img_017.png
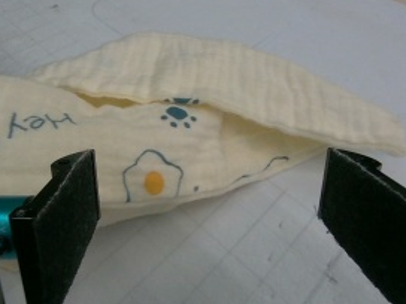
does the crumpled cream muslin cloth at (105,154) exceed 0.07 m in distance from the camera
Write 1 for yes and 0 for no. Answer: 1
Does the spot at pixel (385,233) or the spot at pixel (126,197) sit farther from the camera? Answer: spot at pixel (126,197)
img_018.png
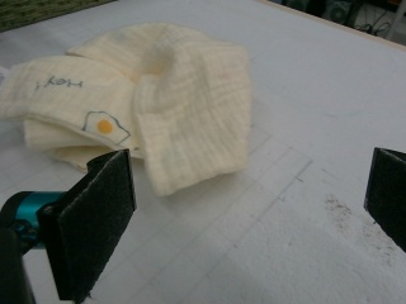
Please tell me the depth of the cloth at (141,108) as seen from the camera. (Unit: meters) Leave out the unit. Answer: 0.192
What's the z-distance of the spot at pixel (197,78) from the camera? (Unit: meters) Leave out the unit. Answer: 0.192
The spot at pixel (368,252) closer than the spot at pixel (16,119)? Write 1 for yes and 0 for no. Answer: 1
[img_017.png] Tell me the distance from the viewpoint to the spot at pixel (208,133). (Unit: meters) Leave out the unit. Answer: 0.161
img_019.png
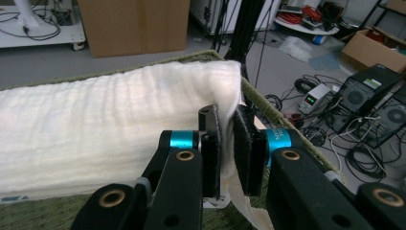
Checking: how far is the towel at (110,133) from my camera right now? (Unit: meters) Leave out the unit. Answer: 0.152
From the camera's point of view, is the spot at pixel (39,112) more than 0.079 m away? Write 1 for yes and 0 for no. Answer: 1
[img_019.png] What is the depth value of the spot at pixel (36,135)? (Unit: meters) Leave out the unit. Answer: 0.144
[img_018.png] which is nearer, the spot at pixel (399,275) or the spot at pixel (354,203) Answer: spot at pixel (399,275)
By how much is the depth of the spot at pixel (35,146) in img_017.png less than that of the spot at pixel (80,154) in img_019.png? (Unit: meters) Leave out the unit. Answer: 0.027
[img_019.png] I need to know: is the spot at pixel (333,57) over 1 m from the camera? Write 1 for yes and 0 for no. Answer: 1
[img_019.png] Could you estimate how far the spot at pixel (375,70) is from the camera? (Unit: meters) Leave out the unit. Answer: 1.293
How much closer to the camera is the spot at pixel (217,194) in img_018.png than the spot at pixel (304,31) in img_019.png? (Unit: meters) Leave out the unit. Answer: 2.035
